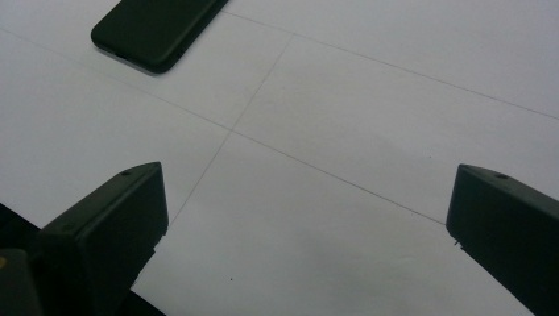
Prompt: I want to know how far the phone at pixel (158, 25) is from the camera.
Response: 22.1 cm

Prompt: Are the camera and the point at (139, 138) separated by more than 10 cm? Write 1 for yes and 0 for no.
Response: 1

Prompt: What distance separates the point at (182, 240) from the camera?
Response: 16.6 cm

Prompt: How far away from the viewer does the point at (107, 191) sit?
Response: 7.2 cm

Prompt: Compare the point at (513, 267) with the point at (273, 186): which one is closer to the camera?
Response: The point at (513, 267)

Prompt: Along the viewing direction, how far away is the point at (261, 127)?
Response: 19.0 cm

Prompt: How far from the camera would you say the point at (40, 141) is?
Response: 20.0 cm

